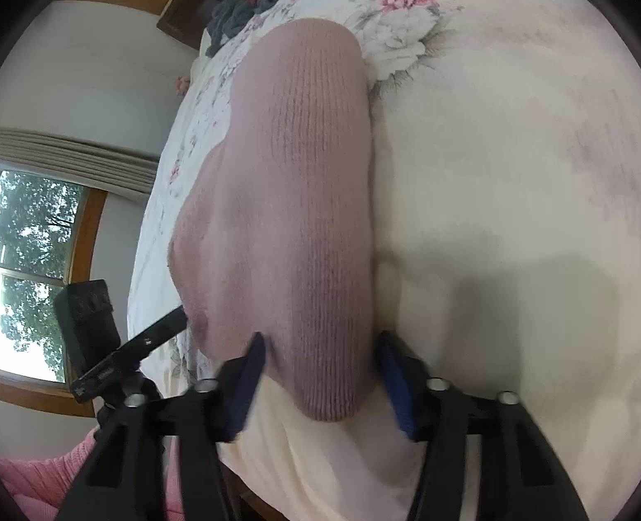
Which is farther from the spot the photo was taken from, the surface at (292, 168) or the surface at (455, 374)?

the surface at (292, 168)

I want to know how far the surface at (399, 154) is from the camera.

about 0.127 m

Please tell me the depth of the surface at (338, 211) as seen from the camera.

about 0.106 m

